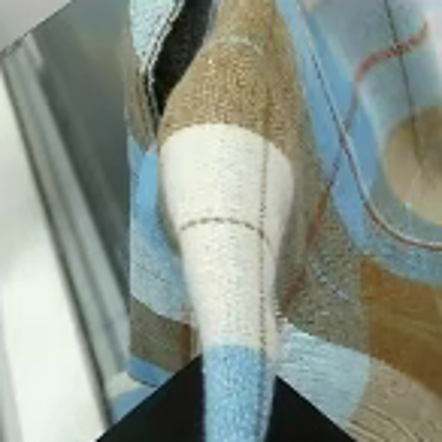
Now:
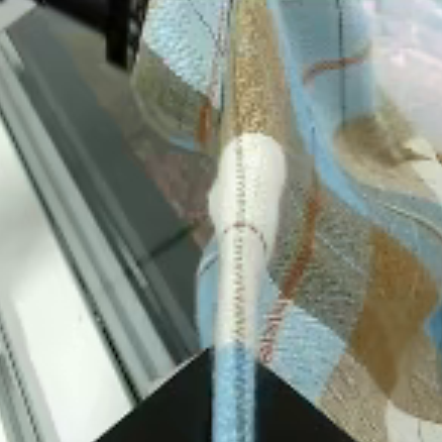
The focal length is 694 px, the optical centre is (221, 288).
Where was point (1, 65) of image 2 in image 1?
[24, 67]
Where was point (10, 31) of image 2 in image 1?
[35, 34]
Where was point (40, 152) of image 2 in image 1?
[47, 150]
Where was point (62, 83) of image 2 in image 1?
[77, 84]
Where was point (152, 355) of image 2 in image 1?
[123, 349]
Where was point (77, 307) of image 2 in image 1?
[57, 299]
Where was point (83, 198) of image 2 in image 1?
[80, 193]
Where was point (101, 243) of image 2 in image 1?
[90, 237]
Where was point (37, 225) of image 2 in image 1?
[33, 219]
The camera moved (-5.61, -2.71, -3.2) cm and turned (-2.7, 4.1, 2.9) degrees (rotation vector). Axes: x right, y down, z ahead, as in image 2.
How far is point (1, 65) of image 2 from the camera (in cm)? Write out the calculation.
Match in image 1: (24, 67)
Lens distortion: small
With the camera's turn undone = (24, 67) rotated by (2.7, -4.1, -2.9) degrees = (-47, 37)
Disparity in x = -47 − 1 = -48 px
Pixels from centre = -47 − 221 = -268 px
Depth = (focal length × move right − pixels from centre × move ahead) ÷ disparity = (694 × (-5.61) − (-268) × (-3.2)) ÷ (-48) = (-3893.34 − 857.6) ÷ (-48) = -4750.94 ÷ (-48) = 99.0 cm
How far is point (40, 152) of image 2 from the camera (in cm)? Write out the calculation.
Match in image 1: (47, 150)
Lens distortion: small
With the camera's turn undone = (47, 150) rotated by (2.7, -4.1, -2.9) degrees = (-17, 123)
Disparity in x = -17 − 40 = -57 px
Pixels from centre = -17 − 221 = -238 px
Depth = (focal length × move right − pixels from centre × move ahead) ÷ disparity = (694 × (-5.61) − (-238) × (-3.2)) ÷ (-57) = (-3893.34 − 761.6) ÷ (-57) = -4654.94 ÷ (-57) = 81.7 cm
